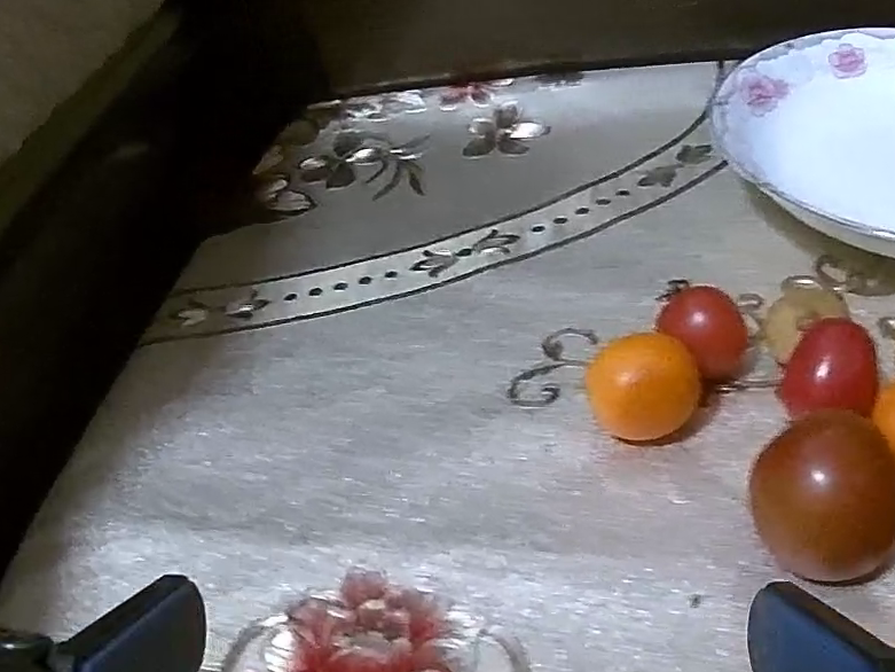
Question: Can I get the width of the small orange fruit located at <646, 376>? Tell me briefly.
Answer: I'd say 3.4cm.

